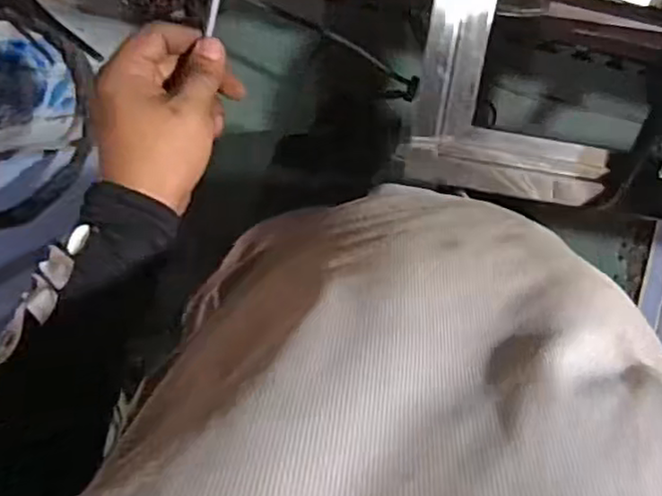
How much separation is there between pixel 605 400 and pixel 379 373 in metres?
0.09

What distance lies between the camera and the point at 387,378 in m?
0.25

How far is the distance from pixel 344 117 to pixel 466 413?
1.15 metres

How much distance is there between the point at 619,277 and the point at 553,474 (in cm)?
132.1

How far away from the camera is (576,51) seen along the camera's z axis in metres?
1.24

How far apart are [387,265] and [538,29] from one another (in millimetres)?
1108

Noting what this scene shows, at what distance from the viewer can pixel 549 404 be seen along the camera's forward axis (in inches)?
9.26

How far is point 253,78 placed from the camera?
141.7cm

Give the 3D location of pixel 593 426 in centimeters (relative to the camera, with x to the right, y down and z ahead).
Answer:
(9.3, 6.2, 22.5)

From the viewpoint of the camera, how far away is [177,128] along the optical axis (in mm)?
438

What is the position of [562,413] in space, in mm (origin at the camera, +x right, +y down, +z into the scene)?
(84, 59, 230)

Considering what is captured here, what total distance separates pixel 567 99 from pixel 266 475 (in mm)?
1263

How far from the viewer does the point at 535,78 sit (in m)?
1.31

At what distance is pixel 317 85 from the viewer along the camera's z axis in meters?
1.32

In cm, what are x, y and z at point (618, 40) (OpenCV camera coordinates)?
(56.4, -40.7, 116.4)

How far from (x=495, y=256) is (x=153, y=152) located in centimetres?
22.6

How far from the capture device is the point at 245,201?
71.9cm

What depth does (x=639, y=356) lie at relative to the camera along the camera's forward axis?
1.094 feet
